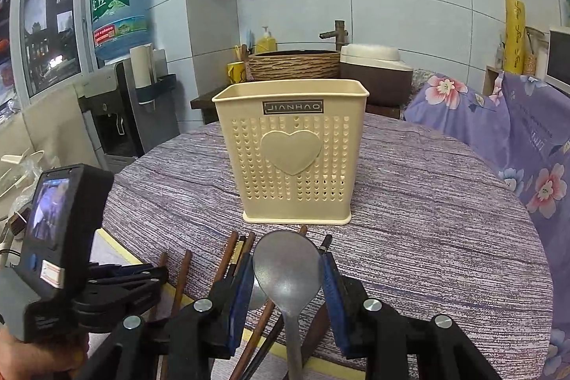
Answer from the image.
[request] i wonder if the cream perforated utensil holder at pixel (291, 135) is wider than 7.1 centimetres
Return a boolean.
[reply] True
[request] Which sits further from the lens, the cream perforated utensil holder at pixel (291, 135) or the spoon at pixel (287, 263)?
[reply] The more distant is the cream perforated utensil holder.
